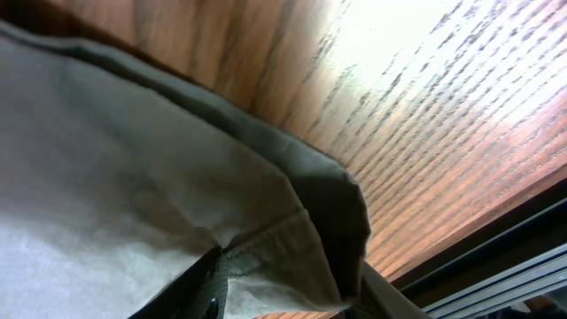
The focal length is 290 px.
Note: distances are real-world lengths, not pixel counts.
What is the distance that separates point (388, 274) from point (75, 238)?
15.1 centimetres

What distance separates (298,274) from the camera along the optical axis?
87 millimetres

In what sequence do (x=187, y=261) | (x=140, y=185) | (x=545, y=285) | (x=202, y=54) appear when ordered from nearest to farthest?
(x=202, y=54) < (x=140, y=185) < (x=187, y=261) < (x=545, y=285)

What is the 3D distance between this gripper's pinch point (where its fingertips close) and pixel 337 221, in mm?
24

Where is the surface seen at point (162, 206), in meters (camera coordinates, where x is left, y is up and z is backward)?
(0.036, -0.015, -0.088)

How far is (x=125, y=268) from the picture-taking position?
11.3cm

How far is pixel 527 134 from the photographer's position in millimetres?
90

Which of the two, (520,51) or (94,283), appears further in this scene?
(94,283)

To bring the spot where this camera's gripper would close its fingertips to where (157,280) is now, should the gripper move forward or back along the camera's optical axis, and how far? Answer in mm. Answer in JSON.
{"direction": "forward", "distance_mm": 27}

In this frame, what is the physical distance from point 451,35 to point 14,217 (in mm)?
128

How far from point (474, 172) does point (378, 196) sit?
3.4 centimetres

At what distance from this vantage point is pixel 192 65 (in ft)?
0.205

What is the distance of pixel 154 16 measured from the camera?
0.055 metres

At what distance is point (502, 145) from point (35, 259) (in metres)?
0.166

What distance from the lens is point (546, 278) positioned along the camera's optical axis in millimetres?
136

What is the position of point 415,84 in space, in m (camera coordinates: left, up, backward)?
(-0.034, 0.019, -0.072)

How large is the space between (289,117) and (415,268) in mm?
132

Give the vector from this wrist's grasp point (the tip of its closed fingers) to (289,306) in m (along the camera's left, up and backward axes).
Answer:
(-0.003, -0.016, -0.005)

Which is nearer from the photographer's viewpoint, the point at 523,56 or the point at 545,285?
the point at 523,56

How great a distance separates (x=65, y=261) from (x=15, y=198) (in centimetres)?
3.8

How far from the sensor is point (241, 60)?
0.206 feet

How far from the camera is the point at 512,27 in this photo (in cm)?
6.4

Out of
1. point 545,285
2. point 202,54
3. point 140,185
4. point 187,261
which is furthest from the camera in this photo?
point 545,285

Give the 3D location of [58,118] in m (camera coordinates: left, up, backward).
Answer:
(0.049, 0.009, -0.062)

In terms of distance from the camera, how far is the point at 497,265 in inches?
4.95

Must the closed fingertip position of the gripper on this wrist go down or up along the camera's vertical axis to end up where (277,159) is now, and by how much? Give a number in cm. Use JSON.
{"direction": "up", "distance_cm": 3.5}
